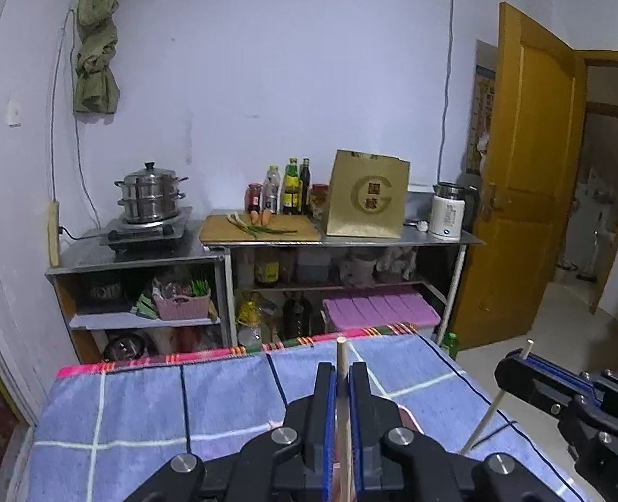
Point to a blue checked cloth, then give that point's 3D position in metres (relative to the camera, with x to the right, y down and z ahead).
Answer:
[136,410], at (-0.284, 0.241, 0.420)

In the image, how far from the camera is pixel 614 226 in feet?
8.433

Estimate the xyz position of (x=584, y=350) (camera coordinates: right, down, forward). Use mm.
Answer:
(1964, 659, 1619)

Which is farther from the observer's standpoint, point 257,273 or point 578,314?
point 578,314

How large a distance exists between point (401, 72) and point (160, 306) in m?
1.555

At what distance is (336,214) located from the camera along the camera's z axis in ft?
3.941

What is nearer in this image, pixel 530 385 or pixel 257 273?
pixel 530 385

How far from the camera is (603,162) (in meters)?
2.433

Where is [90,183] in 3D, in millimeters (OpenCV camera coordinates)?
(-1087, -360, 1317)

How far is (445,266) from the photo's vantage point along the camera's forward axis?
1550 millimetres

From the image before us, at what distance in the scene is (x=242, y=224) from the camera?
1242 mm

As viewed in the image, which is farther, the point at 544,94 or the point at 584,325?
the point at 584,325

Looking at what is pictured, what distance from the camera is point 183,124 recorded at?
134.9 centimetres

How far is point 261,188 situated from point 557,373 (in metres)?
1.467

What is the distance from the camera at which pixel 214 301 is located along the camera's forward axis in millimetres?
1227

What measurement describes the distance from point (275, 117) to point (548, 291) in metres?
2.876

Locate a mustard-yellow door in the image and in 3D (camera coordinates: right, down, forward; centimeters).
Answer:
(523, 192), at (108.8, -33.6, 139.5)

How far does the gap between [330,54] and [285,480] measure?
5.419 ft

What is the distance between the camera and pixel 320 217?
4.781ft
